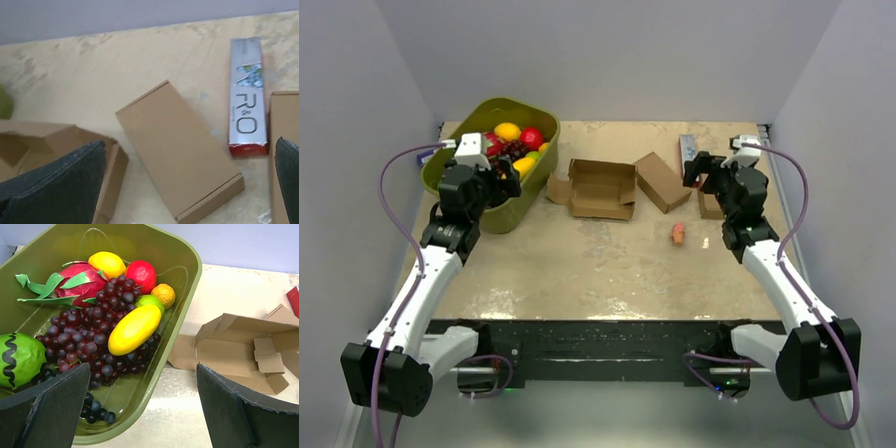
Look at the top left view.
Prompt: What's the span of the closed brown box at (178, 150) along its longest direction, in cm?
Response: 18.6

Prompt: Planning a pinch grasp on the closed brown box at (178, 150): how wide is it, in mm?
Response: 93

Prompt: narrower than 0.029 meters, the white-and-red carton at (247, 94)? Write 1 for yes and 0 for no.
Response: 0

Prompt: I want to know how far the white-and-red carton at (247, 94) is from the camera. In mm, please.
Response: 403

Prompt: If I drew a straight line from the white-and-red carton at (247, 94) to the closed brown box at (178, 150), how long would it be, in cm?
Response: 12.2

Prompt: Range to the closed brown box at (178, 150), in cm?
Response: 36.7

